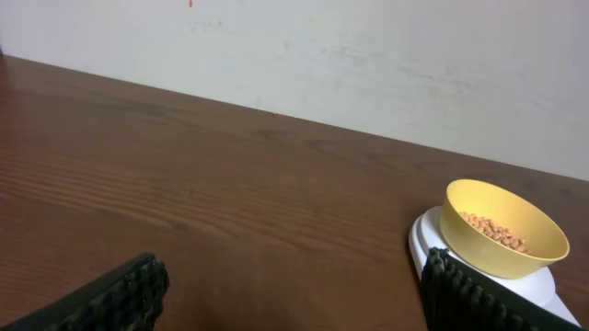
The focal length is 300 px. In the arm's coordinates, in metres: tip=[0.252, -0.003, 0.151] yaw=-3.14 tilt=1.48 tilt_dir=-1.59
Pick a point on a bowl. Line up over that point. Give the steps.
Bowl: pixel (502, 229)
Going straight down, the gripper lands: below the picture
Error right in the picture ~ 0.266 m
Error up in the picture ~ 0.193 m
Picture right, in the arm's axes = (cos(yaw), sin(yaw)) = (cos(-3.14), sin(-3.14)) = (-1.000, -0.002)
Picture up, in the arm's axes = (-sin(yaw), cos(yaw)) = (0.002, -1.000)
Move = error right * picture right + error up * picture up = 0.266 * (-1.000, -0.002) + 0.193 * (0.002, -1.000) = (-0.266, -0.194) m
New position = tip + move = (0.252, -0.003) + (-0.266, -0.194) = (-0.014, -0.197) m
Length of the move = sqrt((-0.266)**2 + (-0.194)**2) = 0.329 m
Lined up to begin with (within 0.02 m)? 0.329 >= 0.02, so no
